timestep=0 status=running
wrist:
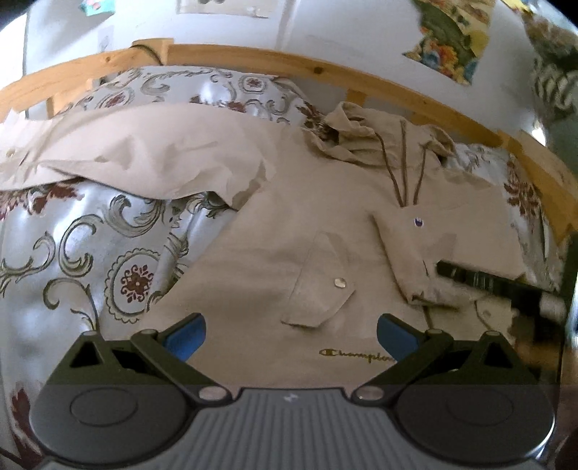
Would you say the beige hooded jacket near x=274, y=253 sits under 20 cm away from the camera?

No

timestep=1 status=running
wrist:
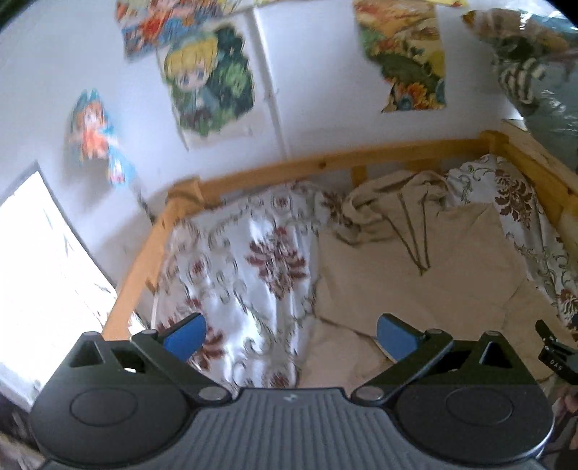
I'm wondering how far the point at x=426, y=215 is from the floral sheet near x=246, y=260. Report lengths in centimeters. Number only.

47.4

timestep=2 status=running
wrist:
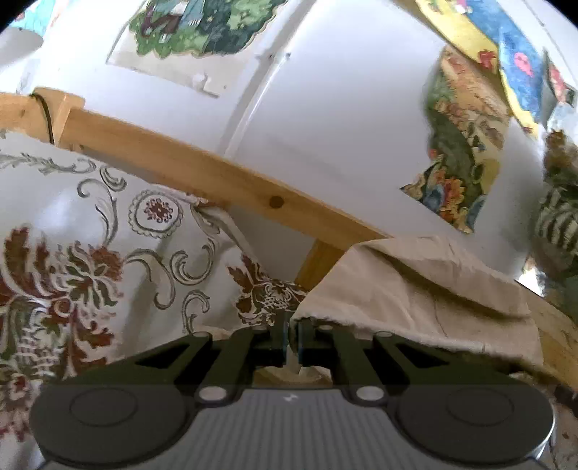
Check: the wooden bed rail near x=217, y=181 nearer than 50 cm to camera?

Yes

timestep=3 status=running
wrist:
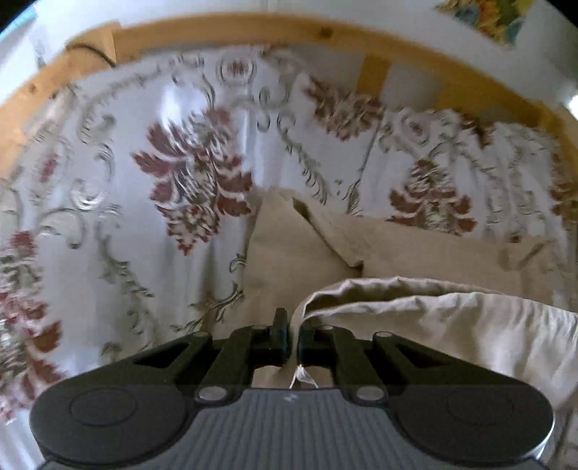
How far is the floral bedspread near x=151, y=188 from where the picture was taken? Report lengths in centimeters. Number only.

24.9

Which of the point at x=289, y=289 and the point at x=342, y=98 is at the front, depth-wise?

point at x=289, y=289

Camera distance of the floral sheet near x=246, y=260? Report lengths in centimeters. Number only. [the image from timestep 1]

62.2

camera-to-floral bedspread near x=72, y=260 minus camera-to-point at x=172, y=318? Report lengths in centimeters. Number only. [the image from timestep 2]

-7.0

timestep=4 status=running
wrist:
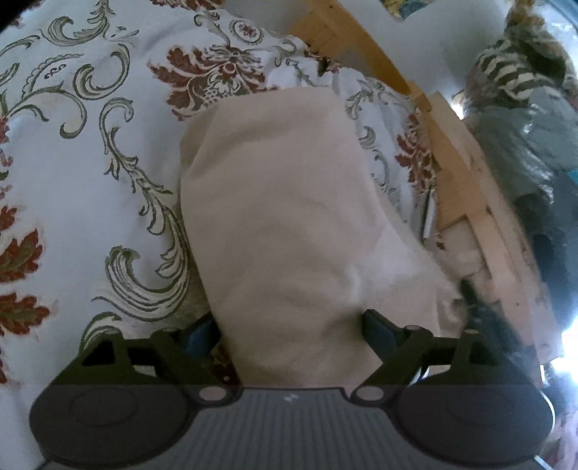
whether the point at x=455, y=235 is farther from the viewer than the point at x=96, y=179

Yes

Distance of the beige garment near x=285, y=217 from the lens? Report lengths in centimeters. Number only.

14.3

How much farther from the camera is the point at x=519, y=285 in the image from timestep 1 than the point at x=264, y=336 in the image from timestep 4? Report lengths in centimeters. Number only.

32.2

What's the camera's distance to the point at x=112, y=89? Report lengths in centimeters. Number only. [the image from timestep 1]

59.0

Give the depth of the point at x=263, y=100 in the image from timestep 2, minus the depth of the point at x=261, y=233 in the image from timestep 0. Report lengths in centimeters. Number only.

5.4

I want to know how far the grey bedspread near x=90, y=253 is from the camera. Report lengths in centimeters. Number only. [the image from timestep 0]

20.9

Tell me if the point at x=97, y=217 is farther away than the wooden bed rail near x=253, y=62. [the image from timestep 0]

No

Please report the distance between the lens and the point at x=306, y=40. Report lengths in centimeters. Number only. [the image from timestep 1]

56.8

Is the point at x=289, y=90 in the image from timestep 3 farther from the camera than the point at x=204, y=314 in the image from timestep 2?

Yes

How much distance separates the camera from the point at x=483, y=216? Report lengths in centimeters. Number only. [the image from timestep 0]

45.7

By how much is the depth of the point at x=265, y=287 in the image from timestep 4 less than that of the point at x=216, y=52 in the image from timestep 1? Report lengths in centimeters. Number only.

43.5

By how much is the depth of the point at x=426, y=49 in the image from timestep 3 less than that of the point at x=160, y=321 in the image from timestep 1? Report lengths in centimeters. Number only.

16.9

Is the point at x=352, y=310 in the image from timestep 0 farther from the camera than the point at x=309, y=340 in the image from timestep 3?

Yes

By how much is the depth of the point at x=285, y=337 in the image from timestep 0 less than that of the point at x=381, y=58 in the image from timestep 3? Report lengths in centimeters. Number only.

13.1

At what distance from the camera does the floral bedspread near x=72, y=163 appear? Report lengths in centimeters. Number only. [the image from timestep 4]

12.8

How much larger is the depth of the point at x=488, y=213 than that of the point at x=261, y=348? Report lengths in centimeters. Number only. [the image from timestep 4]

30.7

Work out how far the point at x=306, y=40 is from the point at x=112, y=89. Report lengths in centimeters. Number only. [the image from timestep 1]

60.9

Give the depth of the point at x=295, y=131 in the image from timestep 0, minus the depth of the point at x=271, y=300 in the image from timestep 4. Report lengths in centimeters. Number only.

36.4

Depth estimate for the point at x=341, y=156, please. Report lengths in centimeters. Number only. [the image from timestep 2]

43.7

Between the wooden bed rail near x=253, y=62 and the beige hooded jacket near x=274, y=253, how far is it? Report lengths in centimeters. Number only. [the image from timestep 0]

50.2

